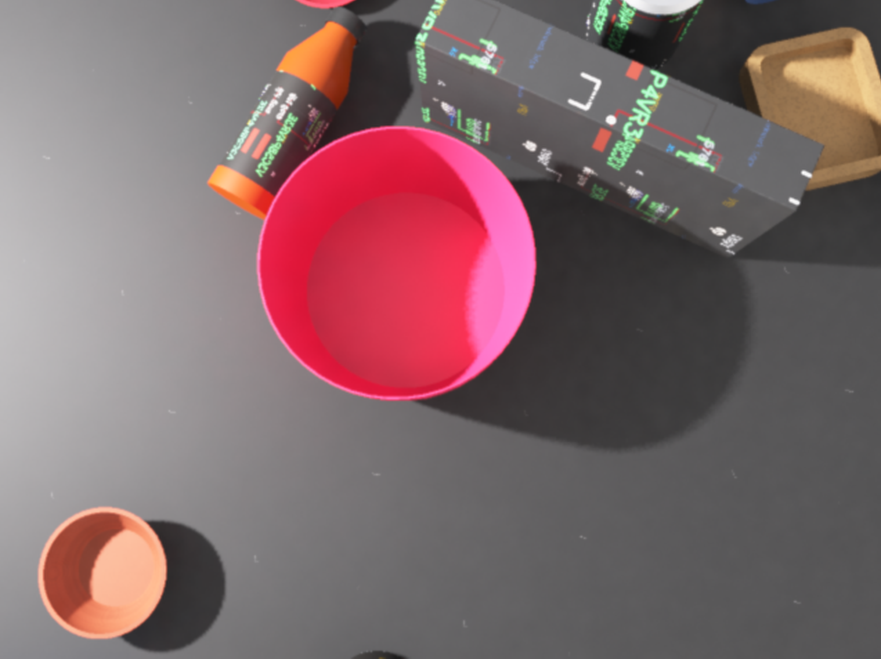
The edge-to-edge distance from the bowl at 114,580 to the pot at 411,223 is 16.6 cm.
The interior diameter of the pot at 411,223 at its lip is 17.8 cm.
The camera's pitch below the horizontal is 83 deg.
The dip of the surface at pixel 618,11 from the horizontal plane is 90 deg.
